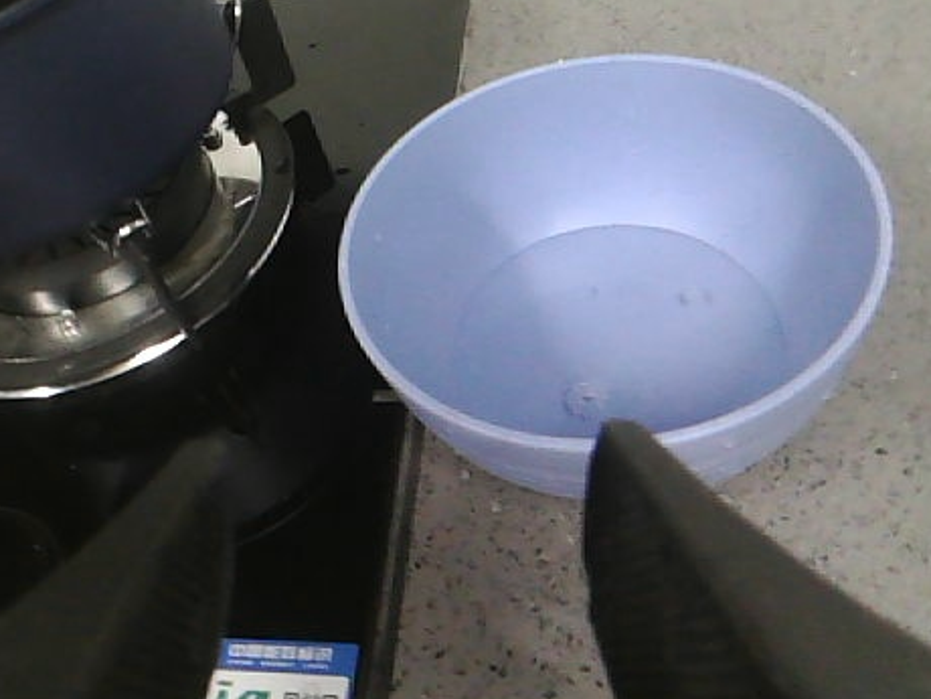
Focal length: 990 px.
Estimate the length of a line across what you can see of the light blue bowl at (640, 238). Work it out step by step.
True span: about 14.2 cm
Edge pixels: (344, 301), (891, 245)
Span in pixels = sqrt((891 - 344)^2 + (301 - 245)^2) = 550 px
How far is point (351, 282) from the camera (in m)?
0.28
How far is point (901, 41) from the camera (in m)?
0.41
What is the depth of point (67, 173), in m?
0.32
